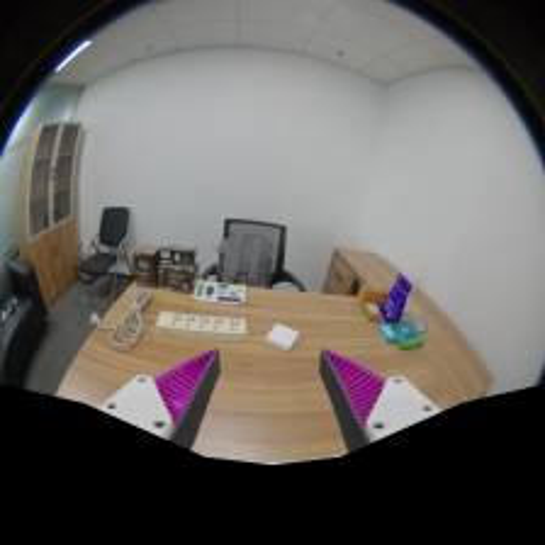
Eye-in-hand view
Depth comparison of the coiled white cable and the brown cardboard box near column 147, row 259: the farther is the brown cardboard box.
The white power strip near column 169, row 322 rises 3 centimetres from the table.
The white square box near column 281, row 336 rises 3 centimetres from the table.
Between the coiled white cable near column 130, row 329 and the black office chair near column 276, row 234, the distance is 107 centimetres.
